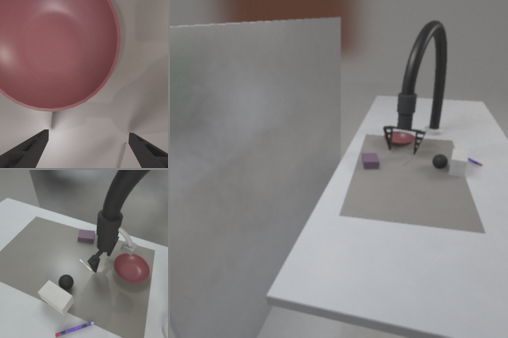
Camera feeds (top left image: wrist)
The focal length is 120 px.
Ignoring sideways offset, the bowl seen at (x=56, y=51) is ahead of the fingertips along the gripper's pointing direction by 0.009 m.
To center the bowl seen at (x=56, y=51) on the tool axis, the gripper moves 0.037 m to the left and 0.098 m up.
